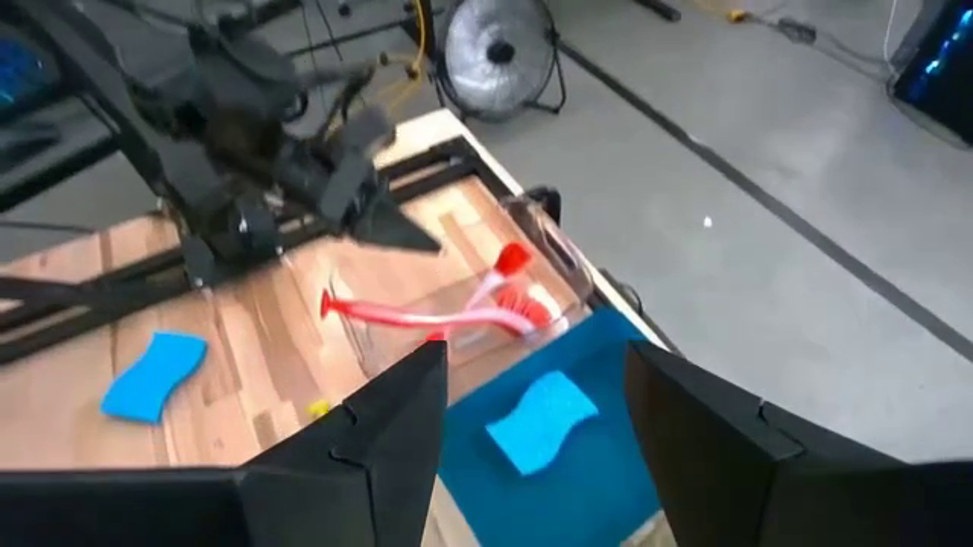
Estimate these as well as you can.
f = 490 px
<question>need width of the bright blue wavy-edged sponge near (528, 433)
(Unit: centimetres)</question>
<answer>A grasp on the bright blue wavy-edged sponge near (528, 433) requires a jaw opening of about 5.9 centimetres.</answer>
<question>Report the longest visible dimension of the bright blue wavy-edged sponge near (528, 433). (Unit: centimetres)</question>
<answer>Measured end to end, the bright blue wavy-edged sponge near (528, 433) is approximately 10.0 centimetres.</answer>
